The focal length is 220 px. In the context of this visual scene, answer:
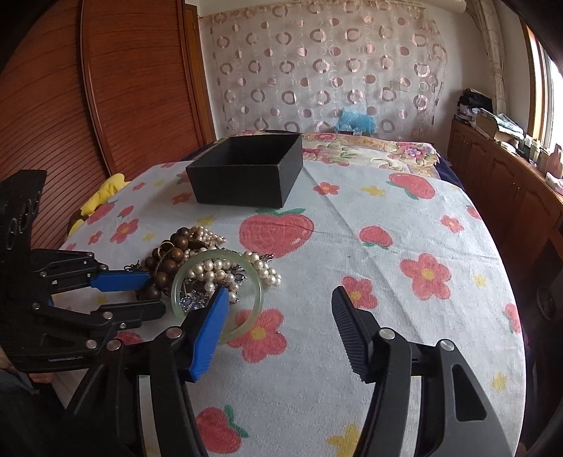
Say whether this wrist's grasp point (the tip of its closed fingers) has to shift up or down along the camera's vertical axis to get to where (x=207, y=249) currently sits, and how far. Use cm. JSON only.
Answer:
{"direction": "up", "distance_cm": 2.6}

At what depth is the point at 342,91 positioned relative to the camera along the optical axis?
5.279ft

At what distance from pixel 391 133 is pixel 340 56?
2.820 feet

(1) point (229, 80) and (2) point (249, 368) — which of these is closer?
(2) point (249, 368)

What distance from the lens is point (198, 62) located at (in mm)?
1568

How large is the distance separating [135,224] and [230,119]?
7.271 ft

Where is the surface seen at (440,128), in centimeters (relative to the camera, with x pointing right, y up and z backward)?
(151.8, 102.9, -144.1)

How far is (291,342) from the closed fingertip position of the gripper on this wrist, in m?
0.038

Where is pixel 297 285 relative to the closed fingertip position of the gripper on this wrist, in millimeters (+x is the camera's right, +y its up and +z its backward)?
(13, -3, -44)

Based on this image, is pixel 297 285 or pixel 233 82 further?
pixel 233 82

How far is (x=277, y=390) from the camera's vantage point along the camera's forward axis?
0.368ft

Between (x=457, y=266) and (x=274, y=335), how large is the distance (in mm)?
187

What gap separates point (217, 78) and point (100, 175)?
176.2 cm

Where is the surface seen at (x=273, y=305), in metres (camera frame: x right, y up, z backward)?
(-0.005, -0.053, -0.162)

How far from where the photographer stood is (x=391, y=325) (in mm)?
135

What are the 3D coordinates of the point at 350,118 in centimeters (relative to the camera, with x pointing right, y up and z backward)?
(64.9, 109.9, -173.3)

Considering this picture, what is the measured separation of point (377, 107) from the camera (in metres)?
1.598

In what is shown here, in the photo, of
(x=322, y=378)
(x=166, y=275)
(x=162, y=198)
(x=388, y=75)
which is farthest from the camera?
(x=388, y=75)

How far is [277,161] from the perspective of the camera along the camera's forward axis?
13.11 inches

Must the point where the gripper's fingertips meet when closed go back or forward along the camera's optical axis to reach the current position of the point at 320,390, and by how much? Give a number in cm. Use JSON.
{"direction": "back", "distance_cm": 2.0}

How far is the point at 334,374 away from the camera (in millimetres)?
116

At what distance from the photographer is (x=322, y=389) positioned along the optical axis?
0.110m

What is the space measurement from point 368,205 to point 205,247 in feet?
0.626

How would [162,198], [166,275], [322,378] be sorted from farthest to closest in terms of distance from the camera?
[162,198] → [166,275] → [322,378]

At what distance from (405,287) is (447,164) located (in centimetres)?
124.2

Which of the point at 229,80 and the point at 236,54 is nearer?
the point at 236,54

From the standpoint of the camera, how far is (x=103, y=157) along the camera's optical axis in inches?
26.17
